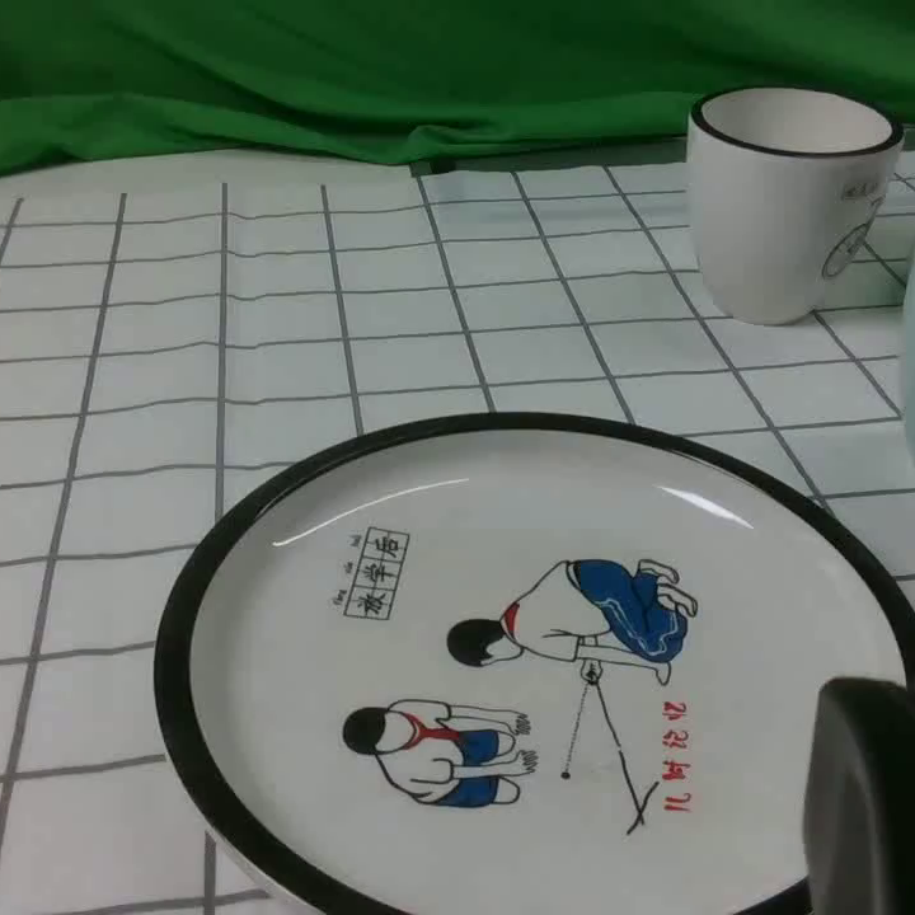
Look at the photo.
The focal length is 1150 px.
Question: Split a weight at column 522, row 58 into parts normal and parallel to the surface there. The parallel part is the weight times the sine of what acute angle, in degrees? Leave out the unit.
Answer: 88

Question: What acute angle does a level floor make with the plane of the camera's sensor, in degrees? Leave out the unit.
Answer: 54

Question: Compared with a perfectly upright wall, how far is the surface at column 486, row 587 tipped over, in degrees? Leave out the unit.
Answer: 88

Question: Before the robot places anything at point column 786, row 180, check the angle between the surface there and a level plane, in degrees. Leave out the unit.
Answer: 79

